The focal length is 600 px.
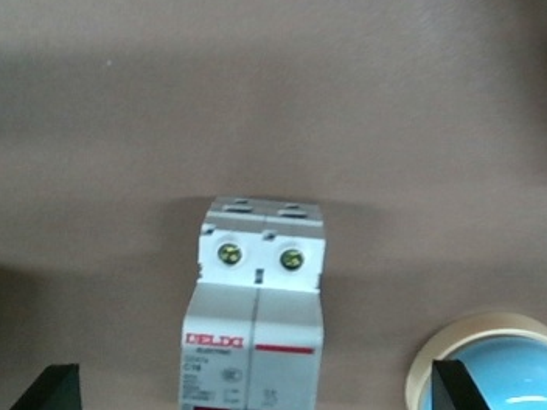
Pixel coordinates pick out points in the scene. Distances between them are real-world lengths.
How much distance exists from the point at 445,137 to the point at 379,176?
2.6 cm

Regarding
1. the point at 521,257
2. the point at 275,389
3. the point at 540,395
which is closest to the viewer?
the point at 275,389

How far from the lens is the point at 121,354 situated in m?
0.232

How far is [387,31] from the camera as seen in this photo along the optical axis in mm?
194

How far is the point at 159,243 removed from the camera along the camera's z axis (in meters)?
0.219

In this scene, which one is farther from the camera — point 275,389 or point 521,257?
point 521,257

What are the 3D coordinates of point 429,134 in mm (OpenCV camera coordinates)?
(54, -24, 203)

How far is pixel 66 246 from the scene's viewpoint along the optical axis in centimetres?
22.0

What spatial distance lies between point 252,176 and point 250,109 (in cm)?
2.3

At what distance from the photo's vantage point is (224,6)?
194mm

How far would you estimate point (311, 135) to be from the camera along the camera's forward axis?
0.205 m

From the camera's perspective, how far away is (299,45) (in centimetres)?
19.7

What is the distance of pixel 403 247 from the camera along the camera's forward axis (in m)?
0.216

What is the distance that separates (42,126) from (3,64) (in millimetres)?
24

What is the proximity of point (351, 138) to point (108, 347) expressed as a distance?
11.9 cm

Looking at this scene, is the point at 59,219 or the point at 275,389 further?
the point at 59,219

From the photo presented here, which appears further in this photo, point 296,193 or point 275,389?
point 296,193

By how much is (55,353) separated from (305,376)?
0.385ft

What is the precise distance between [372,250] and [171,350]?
83 mm

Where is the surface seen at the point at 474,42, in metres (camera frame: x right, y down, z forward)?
(0.067, -0.054, 0.193)

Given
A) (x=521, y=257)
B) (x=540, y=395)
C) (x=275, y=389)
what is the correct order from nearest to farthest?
(x=275, y=389), (x=540, y=395), (x=521, y=257)

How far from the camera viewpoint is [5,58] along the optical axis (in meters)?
0.202

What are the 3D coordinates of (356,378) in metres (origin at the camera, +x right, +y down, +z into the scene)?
(0.032, 0.065, 0.231)
